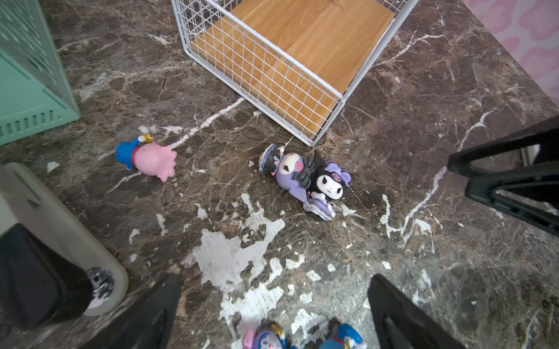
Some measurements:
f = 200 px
Input: how far is the pink tiny toy seen at [147, 158] in front of gripper along the direction its pointing
Output: About 4.1 inches.
Input: Move the jaws to point at the pink tiny toy seen at [147, 158]: how far each way?
Output: Left 4.5 inches and up 0.7 inches.
